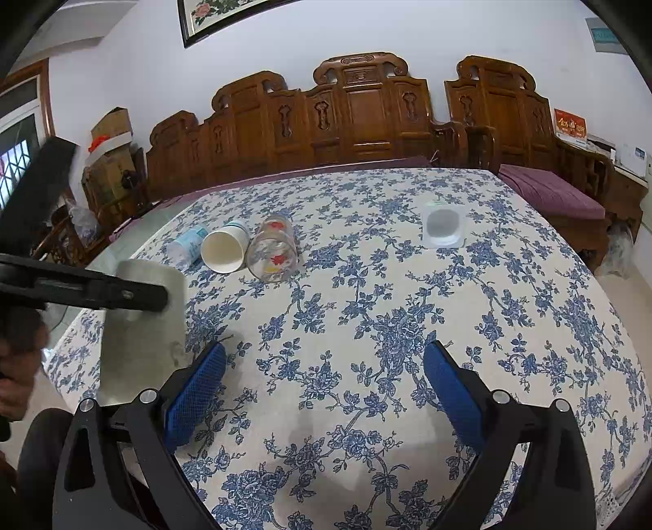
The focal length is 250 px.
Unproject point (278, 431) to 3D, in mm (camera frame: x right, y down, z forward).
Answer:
(-37, 126, 172)

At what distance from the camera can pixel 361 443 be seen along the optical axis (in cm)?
15.5

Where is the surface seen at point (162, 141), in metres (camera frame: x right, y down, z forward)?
(-1.276, -1.047, 1.462)

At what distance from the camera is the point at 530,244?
0.298 meters

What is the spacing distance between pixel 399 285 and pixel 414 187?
0.350 meters

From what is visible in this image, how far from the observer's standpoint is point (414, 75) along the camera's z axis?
0.984m

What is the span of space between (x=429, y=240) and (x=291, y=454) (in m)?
0.307

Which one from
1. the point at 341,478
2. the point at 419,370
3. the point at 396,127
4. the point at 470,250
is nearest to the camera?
the point at 341,478

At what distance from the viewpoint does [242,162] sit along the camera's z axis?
1413 mm

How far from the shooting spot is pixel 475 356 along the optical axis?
19.1cm

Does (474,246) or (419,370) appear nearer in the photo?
(419,370)

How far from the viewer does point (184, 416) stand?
6.9 cm

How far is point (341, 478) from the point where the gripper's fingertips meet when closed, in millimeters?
109

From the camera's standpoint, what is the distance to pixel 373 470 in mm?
136

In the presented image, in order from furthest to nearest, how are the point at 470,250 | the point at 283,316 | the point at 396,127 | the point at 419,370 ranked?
the point at 396,127 → the point at 470,250 → the point at 283,316 → the point at 419,370

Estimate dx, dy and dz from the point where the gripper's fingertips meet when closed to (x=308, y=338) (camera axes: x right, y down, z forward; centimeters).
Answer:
(-1.8, 2.8, 11.8)

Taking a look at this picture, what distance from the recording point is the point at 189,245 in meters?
0.397

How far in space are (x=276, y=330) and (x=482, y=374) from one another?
21.1cm

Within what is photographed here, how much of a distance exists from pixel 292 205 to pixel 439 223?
0.345 metres

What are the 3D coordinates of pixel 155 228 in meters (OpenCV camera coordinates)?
(-0.569, -0.156, 0.693)

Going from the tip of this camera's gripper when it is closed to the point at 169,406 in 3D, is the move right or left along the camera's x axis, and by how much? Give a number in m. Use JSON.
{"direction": "left", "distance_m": 0.054}

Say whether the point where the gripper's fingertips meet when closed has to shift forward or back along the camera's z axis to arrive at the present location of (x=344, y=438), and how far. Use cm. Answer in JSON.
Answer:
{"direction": "forward", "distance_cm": 3.1}

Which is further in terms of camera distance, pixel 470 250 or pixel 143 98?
pixel 143 98

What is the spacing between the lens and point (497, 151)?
60.9 cm

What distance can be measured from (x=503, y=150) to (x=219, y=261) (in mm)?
1470

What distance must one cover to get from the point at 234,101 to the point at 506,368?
1763 millimetres

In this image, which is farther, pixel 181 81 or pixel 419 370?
pixel 181 81
